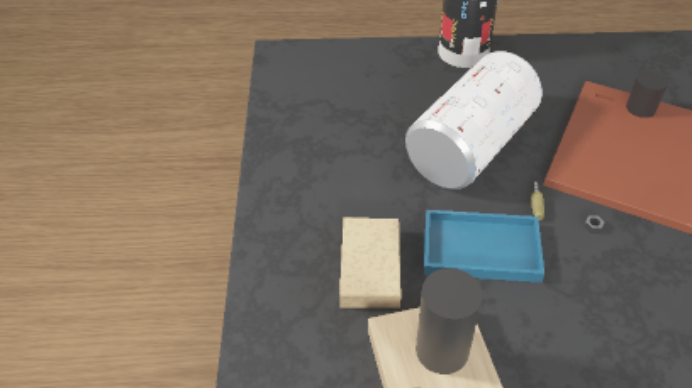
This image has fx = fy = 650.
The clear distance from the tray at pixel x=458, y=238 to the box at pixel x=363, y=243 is 18 millimeters.
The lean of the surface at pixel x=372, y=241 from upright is 90 deg.
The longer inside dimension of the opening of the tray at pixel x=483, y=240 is 81 millimeters.
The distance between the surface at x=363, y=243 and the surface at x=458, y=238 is 76 millimeters.
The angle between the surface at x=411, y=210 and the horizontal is 0 deg.
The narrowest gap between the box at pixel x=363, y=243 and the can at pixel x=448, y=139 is 57 millimeters.
